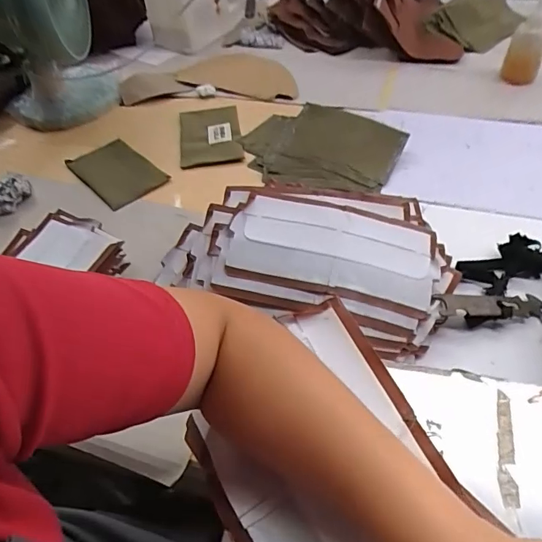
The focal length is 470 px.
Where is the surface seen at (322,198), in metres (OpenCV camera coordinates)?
(0.066, -0.092, 0.591)

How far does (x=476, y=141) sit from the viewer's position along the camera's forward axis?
784mm

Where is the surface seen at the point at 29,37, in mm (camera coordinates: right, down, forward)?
(-426, -412, 822)

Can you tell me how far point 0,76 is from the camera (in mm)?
1041

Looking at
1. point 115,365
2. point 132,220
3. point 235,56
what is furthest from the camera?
point 235,56

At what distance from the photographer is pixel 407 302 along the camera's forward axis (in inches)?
20.01

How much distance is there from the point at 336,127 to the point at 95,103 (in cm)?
50.9

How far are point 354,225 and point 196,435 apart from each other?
0.314 metres

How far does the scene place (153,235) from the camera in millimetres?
732

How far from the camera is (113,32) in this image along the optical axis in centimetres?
119.2

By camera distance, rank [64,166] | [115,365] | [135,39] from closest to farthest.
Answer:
[115,365], [64,166], [135,39]

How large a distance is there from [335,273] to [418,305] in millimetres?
97

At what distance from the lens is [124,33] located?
1205 millimetres

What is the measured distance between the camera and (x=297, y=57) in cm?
113.5

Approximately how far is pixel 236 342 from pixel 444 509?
153 millimetres

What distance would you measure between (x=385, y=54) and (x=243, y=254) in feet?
2.615

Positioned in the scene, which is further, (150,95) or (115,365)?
(150,95)

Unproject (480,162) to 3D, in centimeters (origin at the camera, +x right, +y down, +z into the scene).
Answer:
(33.9, -17.5, 75.0)

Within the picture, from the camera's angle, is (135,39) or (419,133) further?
(135,39)

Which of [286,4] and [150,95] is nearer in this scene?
[150,95]

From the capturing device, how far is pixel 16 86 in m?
1.051

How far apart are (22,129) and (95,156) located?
0.727 ft

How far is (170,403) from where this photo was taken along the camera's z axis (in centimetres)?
27.4
